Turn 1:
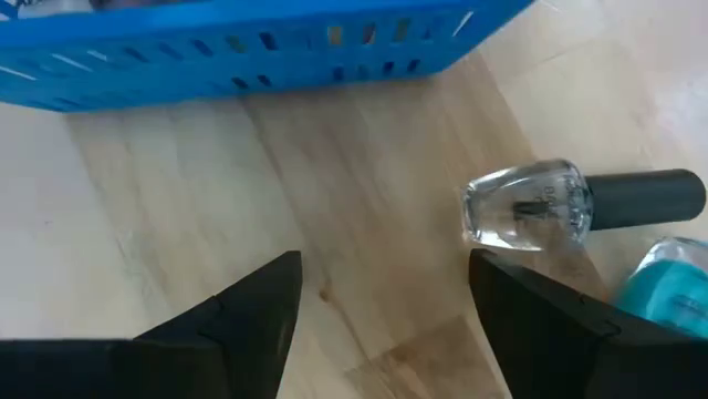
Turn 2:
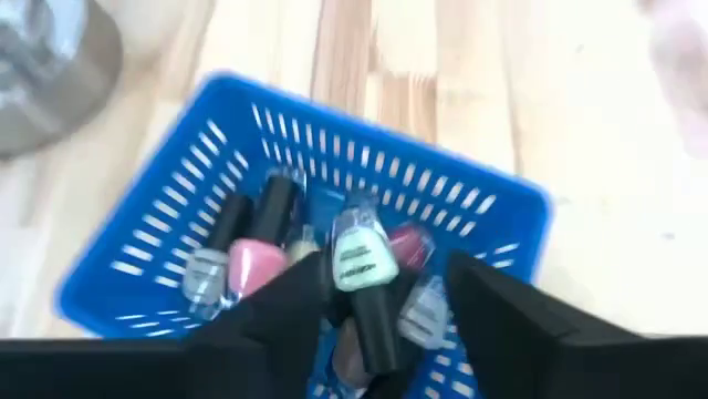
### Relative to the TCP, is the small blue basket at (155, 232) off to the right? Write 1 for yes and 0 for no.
0

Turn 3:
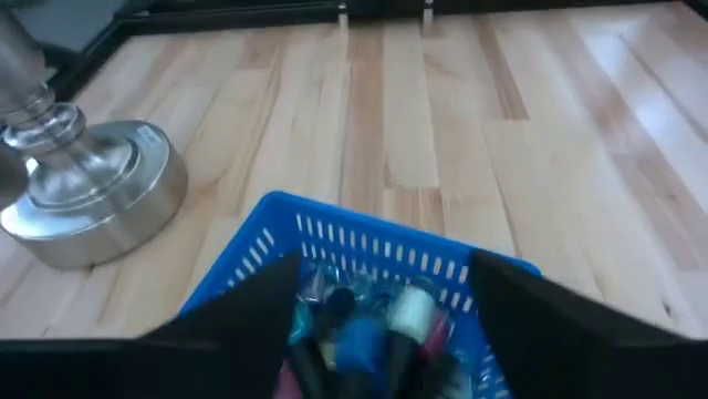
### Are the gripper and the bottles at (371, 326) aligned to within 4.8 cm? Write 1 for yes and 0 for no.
0

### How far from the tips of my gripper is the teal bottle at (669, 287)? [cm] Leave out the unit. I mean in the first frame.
7.5

